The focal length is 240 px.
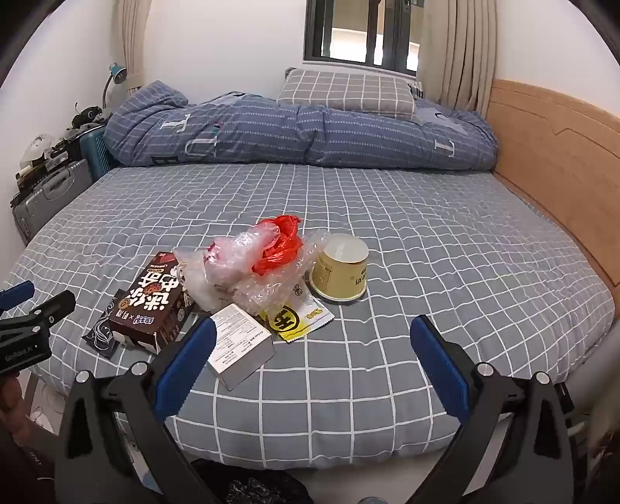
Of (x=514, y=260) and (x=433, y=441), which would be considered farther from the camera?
(x=514, y=260)

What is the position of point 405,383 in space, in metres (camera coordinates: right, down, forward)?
(0.103, 0.150, 0.231)

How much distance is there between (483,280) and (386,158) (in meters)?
0.61

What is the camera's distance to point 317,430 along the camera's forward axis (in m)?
0.19

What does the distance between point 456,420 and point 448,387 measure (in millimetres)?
237

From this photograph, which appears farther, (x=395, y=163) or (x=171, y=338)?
(x=395, y=163)

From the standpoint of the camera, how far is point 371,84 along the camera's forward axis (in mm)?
873

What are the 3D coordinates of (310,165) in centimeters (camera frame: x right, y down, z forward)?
(-1.8, -32.3, 84.9)

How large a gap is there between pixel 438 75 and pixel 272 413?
1518mm

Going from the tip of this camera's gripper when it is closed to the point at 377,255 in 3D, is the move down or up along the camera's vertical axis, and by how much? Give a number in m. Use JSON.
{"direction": "up", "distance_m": 0.031}

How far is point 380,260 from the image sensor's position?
1.351 feet

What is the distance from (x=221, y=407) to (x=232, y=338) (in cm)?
7.8

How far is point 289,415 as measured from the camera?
19.9cm

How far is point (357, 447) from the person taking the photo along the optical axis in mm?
186

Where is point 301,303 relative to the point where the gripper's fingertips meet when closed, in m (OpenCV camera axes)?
(-0.020, 0.033, 0.188)

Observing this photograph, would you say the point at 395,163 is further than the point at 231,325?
Yes

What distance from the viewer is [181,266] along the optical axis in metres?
0.27

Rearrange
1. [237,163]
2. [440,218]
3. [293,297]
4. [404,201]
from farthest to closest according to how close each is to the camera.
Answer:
[237,163] → [404,201] → [440,218] → [293,297]

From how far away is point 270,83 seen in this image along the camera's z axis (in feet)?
3.37

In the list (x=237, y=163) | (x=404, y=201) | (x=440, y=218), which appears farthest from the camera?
(x=237, y=163)

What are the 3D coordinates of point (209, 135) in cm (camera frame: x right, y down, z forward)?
(-39.8, -43.9, 75.5)

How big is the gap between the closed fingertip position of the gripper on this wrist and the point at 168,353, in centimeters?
8.1

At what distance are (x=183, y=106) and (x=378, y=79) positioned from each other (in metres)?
0.99

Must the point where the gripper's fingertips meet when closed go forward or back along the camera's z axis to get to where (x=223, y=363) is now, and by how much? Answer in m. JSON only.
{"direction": "forward", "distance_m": 0.069}

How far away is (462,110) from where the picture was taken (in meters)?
1.02

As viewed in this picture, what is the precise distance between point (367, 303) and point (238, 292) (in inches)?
7.06

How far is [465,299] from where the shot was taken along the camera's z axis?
0.34 m
